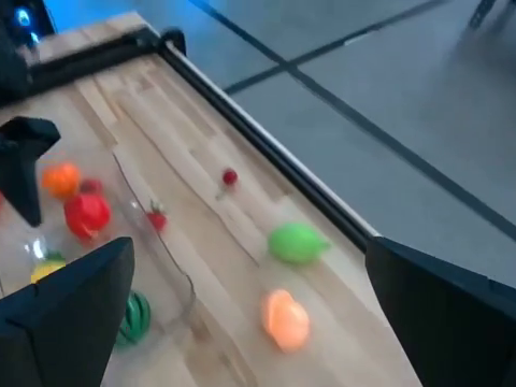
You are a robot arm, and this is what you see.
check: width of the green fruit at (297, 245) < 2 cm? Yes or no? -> no
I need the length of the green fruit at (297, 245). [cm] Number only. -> 7.9
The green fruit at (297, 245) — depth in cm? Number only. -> 44.3
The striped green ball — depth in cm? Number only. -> 35.9
